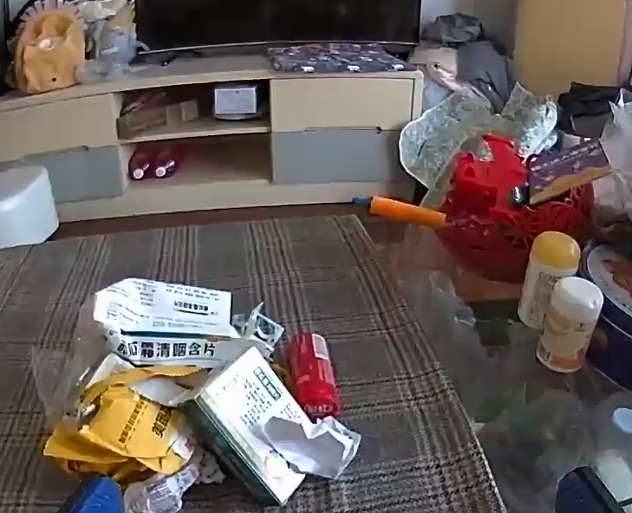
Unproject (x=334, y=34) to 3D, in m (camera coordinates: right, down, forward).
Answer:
(0.064, -0.866, 1.947)

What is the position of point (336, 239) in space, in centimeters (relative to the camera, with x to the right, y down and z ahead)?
(2.8, -2.3, 71.3)

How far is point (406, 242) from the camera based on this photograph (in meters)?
0.719

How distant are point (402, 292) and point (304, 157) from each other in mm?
1197

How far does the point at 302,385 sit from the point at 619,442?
0.283 m

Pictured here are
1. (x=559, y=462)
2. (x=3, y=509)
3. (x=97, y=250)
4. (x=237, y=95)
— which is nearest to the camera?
(x=3, y=509)

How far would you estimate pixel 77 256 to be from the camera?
0.686 meters

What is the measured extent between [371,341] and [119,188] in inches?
56.67

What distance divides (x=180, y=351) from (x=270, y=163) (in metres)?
1.509

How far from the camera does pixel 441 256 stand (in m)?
0.687

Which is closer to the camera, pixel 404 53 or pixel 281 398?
pixel 281 398

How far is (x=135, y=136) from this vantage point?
1676 mm

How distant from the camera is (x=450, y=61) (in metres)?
1.836

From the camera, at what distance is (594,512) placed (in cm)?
8.3

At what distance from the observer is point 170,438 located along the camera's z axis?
33.0 centimetres

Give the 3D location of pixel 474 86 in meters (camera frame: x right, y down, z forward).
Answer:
(0.565, -0.632, 1.819)

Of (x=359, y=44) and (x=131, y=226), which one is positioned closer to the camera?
(x=131, y=226)

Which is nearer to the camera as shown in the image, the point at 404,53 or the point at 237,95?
the point at 237,95

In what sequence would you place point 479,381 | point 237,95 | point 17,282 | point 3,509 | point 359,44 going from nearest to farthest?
point 3,509, point 479,381, point 17,282, point 237,95, point 359,44

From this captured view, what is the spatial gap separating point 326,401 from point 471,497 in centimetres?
13.7

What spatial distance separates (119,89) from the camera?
1582 millimetres

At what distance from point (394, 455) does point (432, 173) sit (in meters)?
1.449

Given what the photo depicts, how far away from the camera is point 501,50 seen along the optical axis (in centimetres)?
195.3
